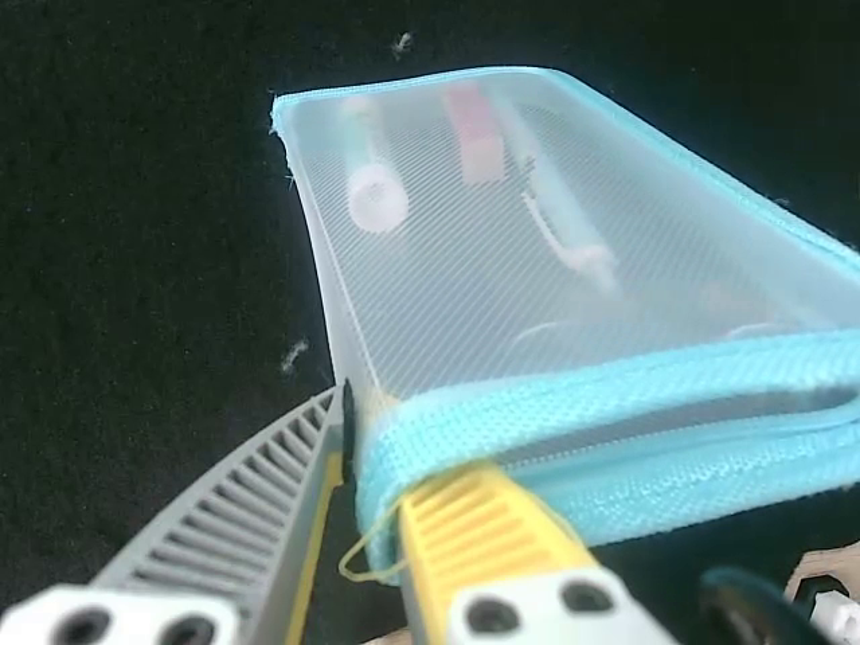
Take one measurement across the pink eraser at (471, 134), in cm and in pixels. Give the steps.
True size ≈ 1.8 cm
Endpoints: (457, 138), (497, 127)
Size in the image = sqrt((497 - 457)^2 + (138 - 127)^2) = 41 px
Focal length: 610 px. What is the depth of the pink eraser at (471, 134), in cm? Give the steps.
Depth = focal length * true size / size in the image = 610 * 1.8 / 41 = 26.8 cm
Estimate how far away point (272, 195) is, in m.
0.281
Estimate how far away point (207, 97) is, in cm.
28.4
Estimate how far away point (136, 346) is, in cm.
27.5
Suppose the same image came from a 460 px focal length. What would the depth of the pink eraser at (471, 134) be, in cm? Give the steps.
Depth = focal length * true size / size in the image = 460 * 1.8 / 41 = 20.2 cm
